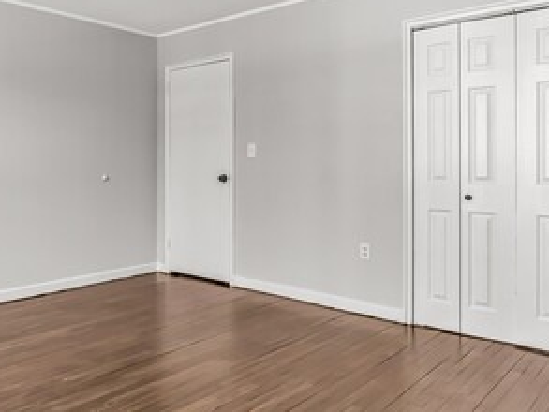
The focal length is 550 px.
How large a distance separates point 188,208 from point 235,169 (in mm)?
704

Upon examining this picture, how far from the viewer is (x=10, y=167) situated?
13.9ft

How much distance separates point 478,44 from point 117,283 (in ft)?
11.7

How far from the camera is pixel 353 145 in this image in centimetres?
447

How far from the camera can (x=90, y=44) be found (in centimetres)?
486

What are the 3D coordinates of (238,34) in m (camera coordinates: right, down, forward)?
(-0.35, -1.59, 5.00)

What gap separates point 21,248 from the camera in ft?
14.3

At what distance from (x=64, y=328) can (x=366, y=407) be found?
207cm

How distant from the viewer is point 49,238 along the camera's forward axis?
4.59 m

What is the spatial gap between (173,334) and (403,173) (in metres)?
2.03

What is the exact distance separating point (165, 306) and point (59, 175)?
152 cm

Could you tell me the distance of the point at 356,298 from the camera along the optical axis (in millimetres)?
4510

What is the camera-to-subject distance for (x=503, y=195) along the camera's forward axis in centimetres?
395

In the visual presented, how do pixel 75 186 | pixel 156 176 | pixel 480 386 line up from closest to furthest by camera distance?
pixel 480 386 → pixel 75 186 → pixel 156 176

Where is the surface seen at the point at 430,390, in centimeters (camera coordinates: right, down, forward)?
(75, 93, 311)

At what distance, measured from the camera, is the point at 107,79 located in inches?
199

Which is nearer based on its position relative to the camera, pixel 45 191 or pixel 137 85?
pixel 45 191

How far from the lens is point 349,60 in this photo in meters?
4.43

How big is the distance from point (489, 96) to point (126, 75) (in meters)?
3.19

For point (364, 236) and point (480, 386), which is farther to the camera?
point (364, 236)

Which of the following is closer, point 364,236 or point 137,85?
point 364,236

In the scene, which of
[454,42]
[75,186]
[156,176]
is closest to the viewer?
[454,42]

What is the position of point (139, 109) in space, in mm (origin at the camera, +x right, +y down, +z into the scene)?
(-1400, -999, 5417)
